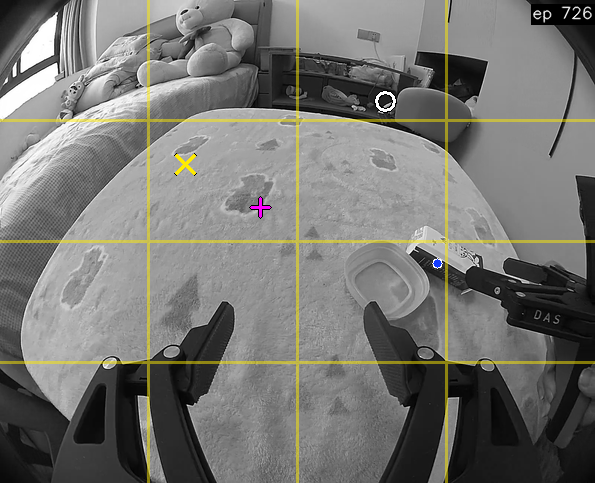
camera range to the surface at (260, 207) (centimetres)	25
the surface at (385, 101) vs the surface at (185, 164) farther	surface at (385, 101)
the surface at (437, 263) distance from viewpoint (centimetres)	18
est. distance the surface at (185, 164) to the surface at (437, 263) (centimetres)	36
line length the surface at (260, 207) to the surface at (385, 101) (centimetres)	150
